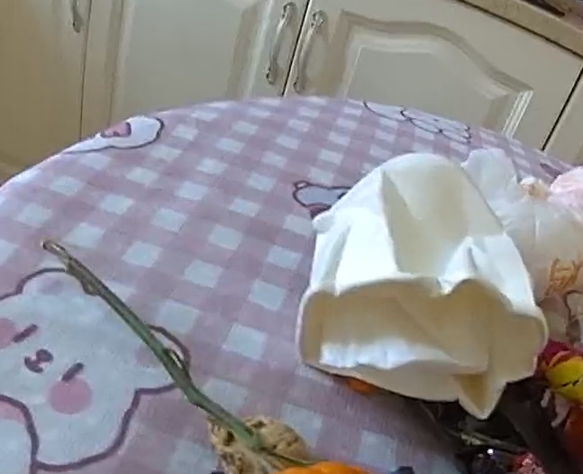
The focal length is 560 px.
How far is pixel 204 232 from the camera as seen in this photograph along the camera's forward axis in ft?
0.711

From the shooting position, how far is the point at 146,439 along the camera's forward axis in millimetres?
138

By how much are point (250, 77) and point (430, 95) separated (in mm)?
290

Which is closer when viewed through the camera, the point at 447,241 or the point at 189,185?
the point at 447,241

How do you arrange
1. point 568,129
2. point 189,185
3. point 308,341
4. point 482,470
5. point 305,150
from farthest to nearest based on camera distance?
point 568,129 → point 305,150 → point 189,185 → point 308,341 → point 482,470

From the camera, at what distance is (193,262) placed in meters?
0.201

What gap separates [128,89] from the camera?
98.7cm

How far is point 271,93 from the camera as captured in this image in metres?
0.896

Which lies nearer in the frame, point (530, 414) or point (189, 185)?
point (530, 414)

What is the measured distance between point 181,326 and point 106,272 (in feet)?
0.117

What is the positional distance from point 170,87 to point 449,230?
866 mm

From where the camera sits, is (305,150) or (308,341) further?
(305,150)

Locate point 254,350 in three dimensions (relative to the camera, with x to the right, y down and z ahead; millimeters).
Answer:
(-12, 36, 173)

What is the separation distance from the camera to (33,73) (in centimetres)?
104.4

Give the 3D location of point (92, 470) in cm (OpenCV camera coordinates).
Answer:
(-5.2, 5.8, 12.6)

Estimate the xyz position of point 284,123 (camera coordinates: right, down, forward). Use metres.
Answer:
(-0.004, -0.065, 0.312)

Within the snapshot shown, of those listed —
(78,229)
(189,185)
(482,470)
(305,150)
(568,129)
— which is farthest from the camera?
(568,129)

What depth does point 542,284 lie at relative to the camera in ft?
0.690

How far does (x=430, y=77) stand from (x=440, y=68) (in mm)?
22

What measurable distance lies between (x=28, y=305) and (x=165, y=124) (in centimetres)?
14.1

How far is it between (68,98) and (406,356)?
1.078 meters

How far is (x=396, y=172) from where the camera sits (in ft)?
0.621

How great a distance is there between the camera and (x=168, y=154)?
259 millimetres
